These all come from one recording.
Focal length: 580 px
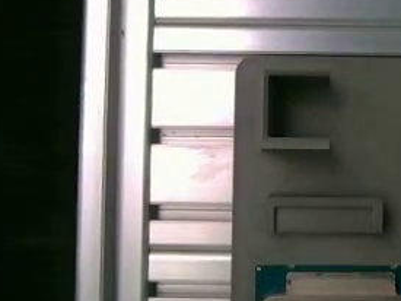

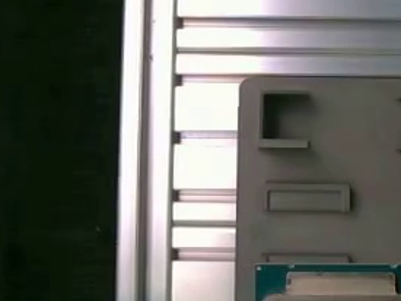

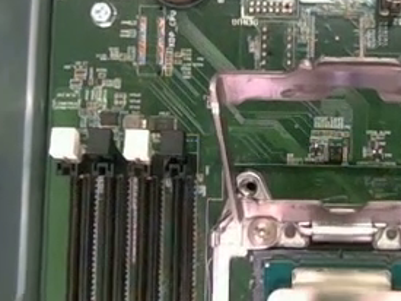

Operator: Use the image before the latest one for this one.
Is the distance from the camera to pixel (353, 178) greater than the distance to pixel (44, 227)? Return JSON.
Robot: {"estimate": false}
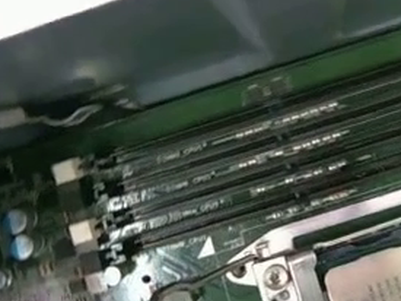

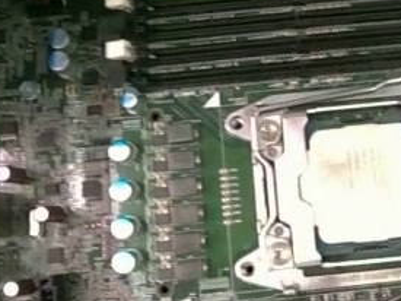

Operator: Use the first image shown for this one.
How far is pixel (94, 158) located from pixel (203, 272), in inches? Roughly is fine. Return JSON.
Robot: {"estimate_in": 3}
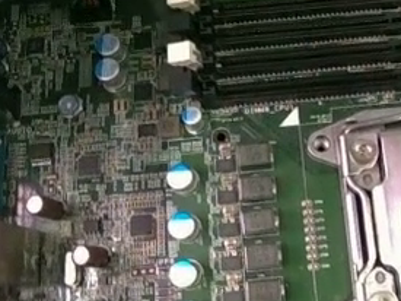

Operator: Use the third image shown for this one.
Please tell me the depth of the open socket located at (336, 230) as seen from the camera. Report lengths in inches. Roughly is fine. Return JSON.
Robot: {"estimate_in": 7}
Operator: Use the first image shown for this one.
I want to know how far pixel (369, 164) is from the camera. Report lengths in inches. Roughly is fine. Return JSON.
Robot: {"estimate_in": 11}
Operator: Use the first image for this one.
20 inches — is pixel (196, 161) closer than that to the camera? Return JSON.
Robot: {"estimate": true}
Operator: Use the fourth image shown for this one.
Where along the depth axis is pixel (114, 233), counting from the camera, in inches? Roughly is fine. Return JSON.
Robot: {"estimate_in": 8}
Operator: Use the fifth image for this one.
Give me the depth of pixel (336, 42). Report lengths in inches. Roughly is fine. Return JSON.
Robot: {"estimate_in": 9}
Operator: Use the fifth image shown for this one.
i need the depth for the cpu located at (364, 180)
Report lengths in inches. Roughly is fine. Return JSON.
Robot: {"estimate_in": 8}
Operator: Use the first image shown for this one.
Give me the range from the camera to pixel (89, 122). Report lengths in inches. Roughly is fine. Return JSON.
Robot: {"estimate_in": 13}
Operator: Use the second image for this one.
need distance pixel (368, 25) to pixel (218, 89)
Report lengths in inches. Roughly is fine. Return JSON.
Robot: {"estimate_in": 4}
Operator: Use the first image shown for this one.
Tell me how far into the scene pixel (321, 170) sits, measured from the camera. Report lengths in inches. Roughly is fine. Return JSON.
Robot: {"estimate_in": 12}
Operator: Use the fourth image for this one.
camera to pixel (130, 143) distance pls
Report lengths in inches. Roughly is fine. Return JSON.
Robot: {"estimate_in": 8}
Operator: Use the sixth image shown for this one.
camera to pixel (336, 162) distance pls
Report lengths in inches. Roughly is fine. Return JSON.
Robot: {"estimate_in": 7}
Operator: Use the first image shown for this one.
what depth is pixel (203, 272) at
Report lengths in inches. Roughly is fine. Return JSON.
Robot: {"estimate_in": 12}
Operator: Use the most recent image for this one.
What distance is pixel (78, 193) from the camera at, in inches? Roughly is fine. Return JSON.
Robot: {"estimate_in": 8}
